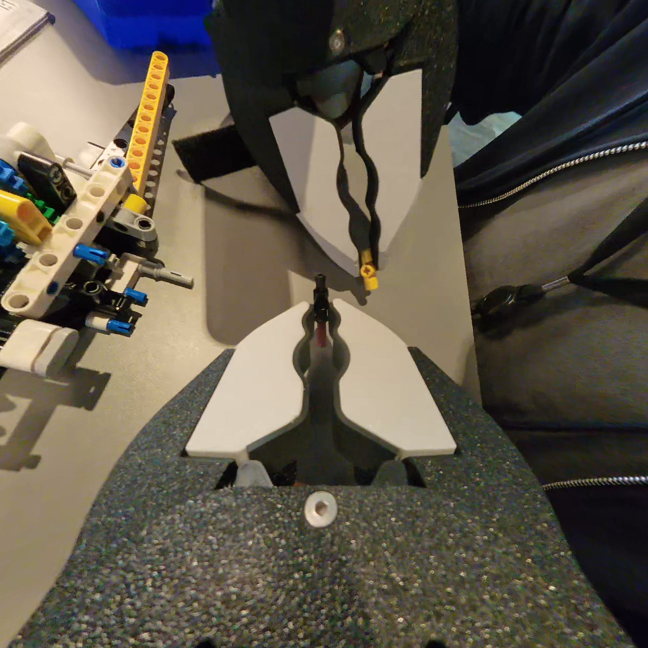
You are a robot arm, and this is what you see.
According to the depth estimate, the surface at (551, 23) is 21.8 cm from the camera.
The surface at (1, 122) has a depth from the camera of 13.6 cm.
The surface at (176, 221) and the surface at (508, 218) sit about 25.3 cm from each other.
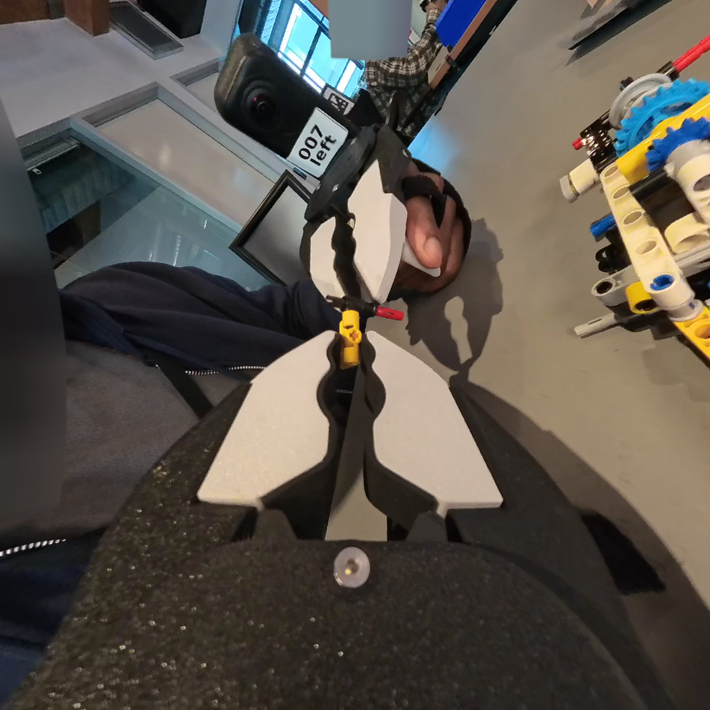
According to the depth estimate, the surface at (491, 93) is 38.3 cm from the camera.
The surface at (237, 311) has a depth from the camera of 36.0 cm.
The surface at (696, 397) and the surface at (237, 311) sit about 36.6 cm from each other.
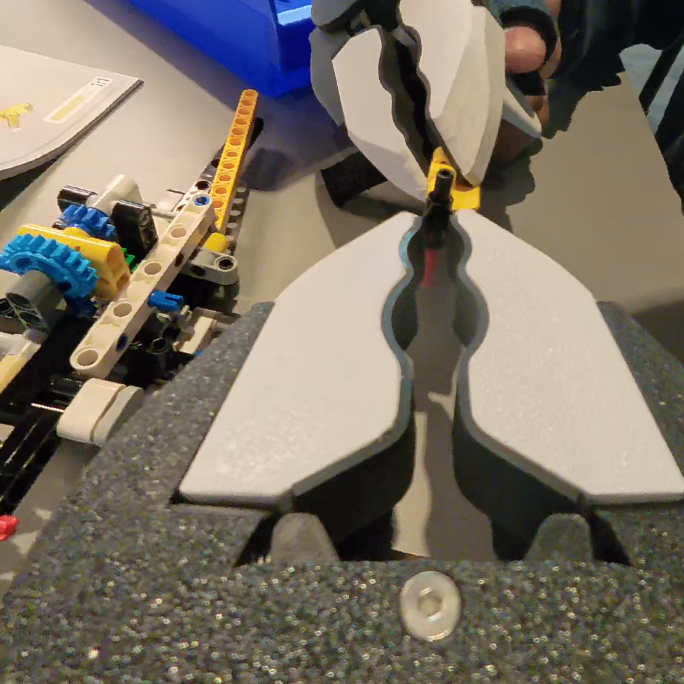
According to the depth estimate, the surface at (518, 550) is 16.5 cm from the camera.
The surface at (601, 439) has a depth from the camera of 6.8 cm.
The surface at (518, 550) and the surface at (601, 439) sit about 11.1 cm from each other.
